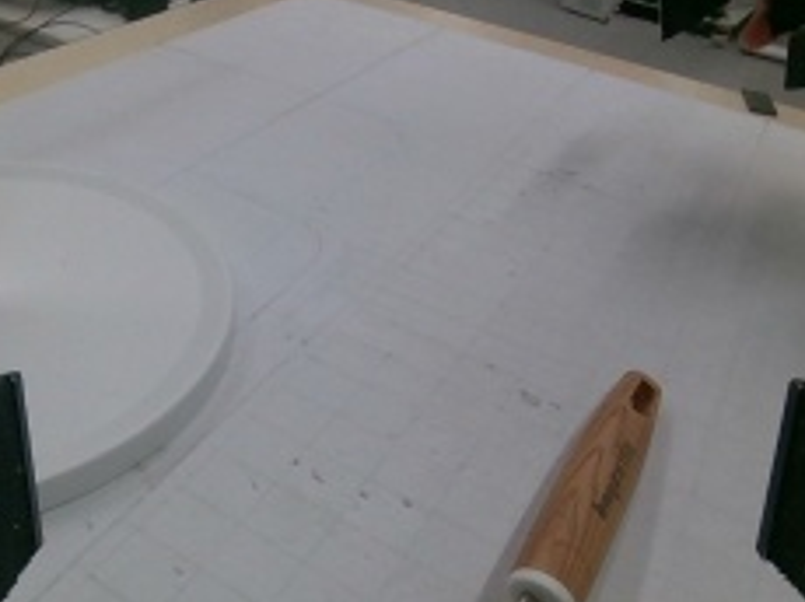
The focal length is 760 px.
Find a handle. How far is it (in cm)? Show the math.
Location: (586, 495)
Opposite edges: (556, 476), (623, 505)
Apparent size = sqrt((623 - 556)^2 + (505 - 476)^2) = 73 px
True size ≈ 2.1 cm
Depth = focal length * true size / apparent size = 760 * 2.1 / 73 = 21.9 cm
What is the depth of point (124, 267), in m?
0.31
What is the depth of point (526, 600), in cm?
20.2
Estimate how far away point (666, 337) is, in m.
0.33
